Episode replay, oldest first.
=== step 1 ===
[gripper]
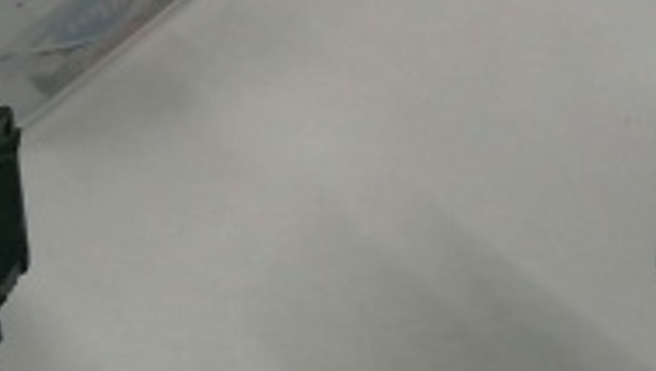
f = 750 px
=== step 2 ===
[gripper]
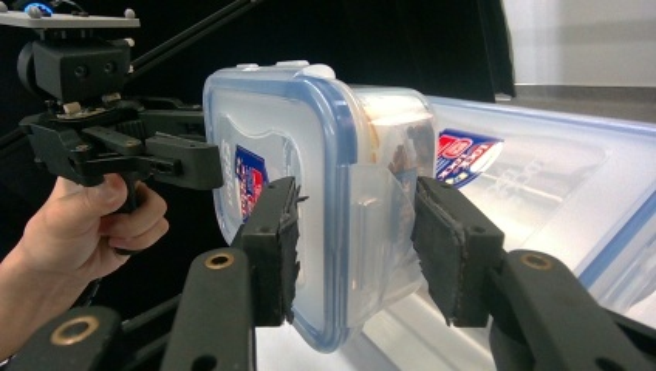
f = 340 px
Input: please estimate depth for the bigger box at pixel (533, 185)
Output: 6.3 in
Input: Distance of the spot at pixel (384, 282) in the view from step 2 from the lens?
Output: 4.4 in
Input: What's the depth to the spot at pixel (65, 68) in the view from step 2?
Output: 7.4 in
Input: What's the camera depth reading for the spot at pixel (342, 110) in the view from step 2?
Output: 3.5 in
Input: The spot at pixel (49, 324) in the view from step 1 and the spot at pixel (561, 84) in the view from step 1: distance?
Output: 4.3 in
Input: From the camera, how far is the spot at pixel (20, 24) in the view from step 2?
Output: 7.0 in
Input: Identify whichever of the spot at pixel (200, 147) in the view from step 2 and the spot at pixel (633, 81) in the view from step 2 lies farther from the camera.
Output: the spot at pixel (633, 81) in the view from step 2
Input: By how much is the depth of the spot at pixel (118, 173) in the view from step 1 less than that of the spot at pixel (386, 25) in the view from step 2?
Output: 46.2 in
